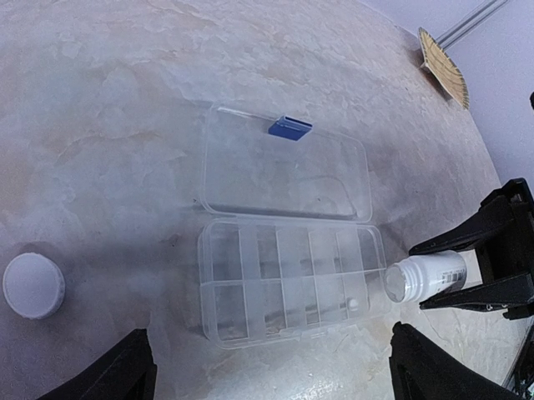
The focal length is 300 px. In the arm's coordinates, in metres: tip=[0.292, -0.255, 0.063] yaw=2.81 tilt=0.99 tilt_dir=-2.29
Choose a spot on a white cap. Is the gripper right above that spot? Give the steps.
White cap: at (34, 282)
Where the gripper would land: (215, 339)
Offset right in the image ~ -0.090 m
Offset up in the image ~ 0.017 m
Image right, in the arm's axes = (cos(yaw), sin(yaw)) = (cos(2.81), sin(2.81)) = (-0.946, 0.326)
Image up, in the arm's axes = (-sin(yaw), cos(yaw)) = (-0.326, -0.946)
Move = offset right * image right + offset up * image up = -0.090 * (-0.946, 0.326) + 0.017 * (-0.326, -0.946) = (0.080, -0.045) m
Target = tip + move = (0.292, -0.255) + (0.080, -0.045) = (0.372, -0.300) m
Length of the move = sqrt(0.080**2 + (-0.045)**2) = 0.092 m
Lined up (within 0.02 m)? 0.092 >= 0.02, so no
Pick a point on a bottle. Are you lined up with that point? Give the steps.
Bottle: at (420, 277)
Where the gripper would land: (215, 339)
Offset right in the image ~ 0.113 m
Offset up in the image ~ 0.031 m
Image right, in the arm's axes = (cos(yaw), sin(yaw)) = (cos(2.81), sin(2.81)) = (-0.946, 0.326)
Image up, in the arm's axes = (-sin(yaw), cos(yaw)) = (-0.326, -0.946)
Move = offset right * image right + offset up * image up = 0.113 * (-0.946, 0.326) + 0.031 * (-0.326, -0.946) = (-0.117, 0.008) m
Target = tip + move = (0.292, -0.255) + (-0.117, 0.008) = (0.175, -0.247) m
Length of the move = sqrt((-0.117)**2 + 0.008**2) = 0.117 m
Lined up (within 0.02 m)? 0.117 >= 0.02, so no
